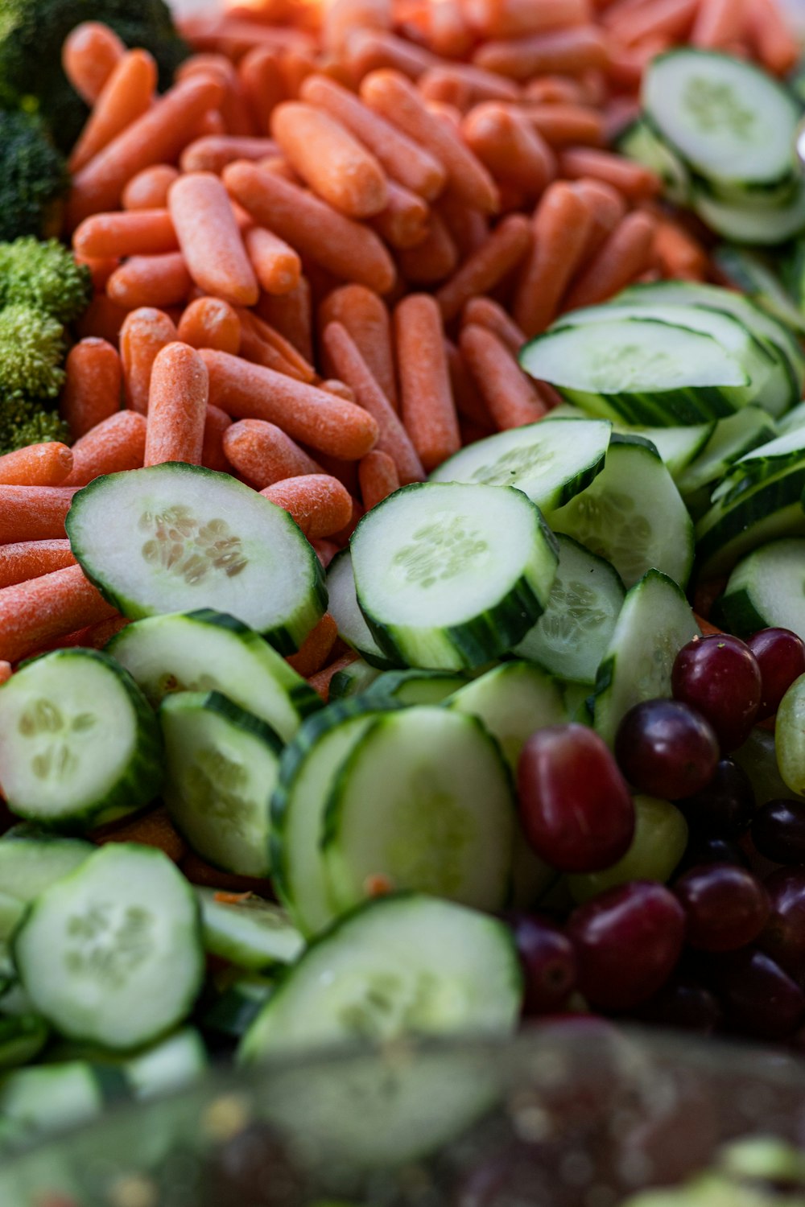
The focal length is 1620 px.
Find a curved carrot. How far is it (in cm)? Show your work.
Location: (176, 407)
Endpoints: (171, 460), (183, 344)
Size in pixels = sqrt((183 - 171)^2 + (460 - 344)^2) = 117 px
Actual size: about 2.5 cm
Depth = focal length * actual size / size in pixels = 1620 * 2.5 / 117 = 34.6 cm
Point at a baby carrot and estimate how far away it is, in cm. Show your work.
Location: (425, 381)
Endpoints: (413, 294), (435, 468)
Size in pixels = sqrt((435 - 413)^2 + (468 - 294)^2) = 175 px
Actual size: about 4.4 cm
Depth = focal length * actual size / size in pixels = 1620 * 4.4 / 175 = 40.7 cm
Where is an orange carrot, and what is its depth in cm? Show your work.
Location: (290, 405)
Endpoints: (200, 354), (374, 443)
Size in pixels = sqrt((374 - 200)^2 + (443 - 354)^2) = 195 px
Actual size: about 4.4 cm
Depth = focal length * actual size / size in pixels = 1620 * 4.4 / 195 = 36.6 cm
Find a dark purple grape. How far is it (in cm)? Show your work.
Location: (573, 799)
Endpoints: (549, 726), (596, 871)
Size in pixels = sqrt((596 - 549)^2 + (871 - 726)^2) = 152 px
Actual size: about 2.5 cm
Depth = focal length * actual size / size in pixels = 1620 * 2.5 / 152 = 26.6 cm
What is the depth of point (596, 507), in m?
0.341
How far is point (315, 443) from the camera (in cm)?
36.2
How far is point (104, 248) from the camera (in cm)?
39.1
